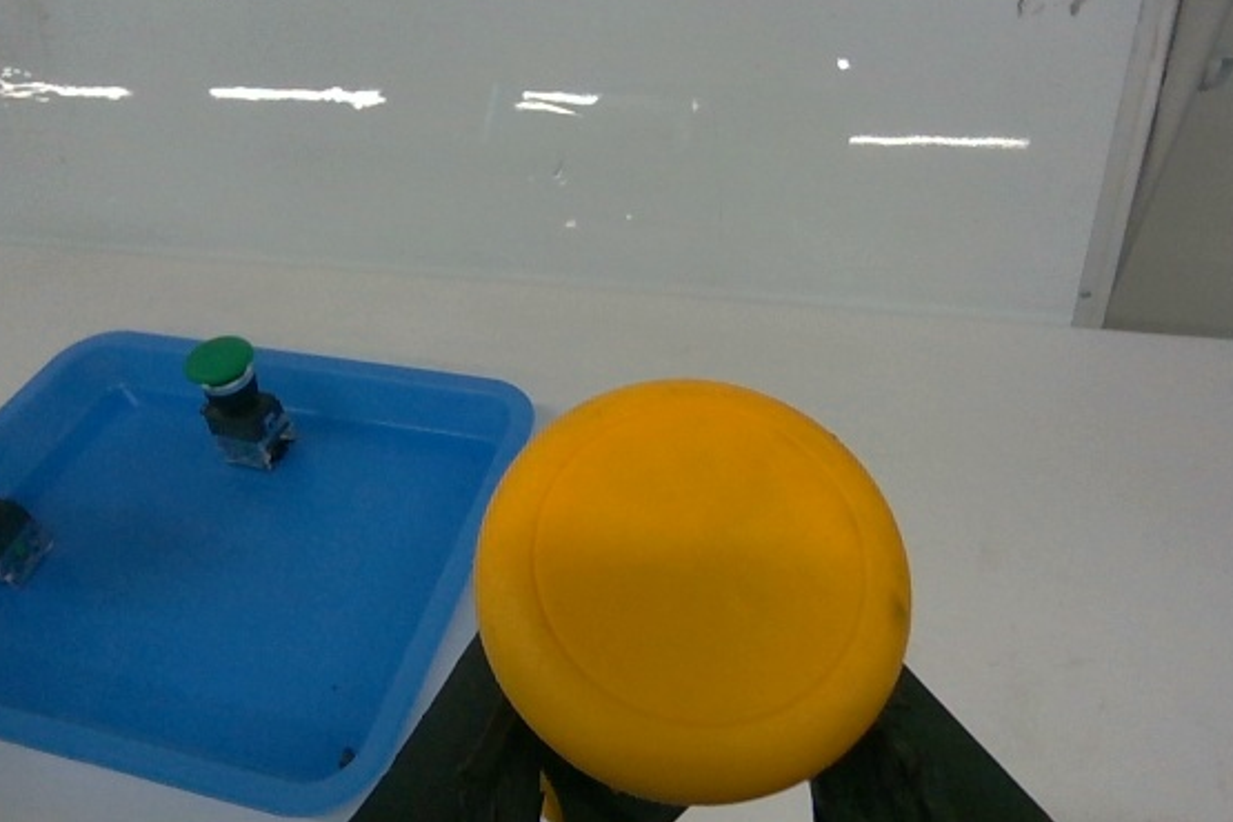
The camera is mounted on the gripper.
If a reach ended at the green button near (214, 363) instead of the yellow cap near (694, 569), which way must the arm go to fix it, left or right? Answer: right
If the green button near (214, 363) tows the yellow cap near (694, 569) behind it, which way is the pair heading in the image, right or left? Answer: left
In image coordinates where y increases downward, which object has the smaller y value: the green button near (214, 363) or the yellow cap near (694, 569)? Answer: the green button
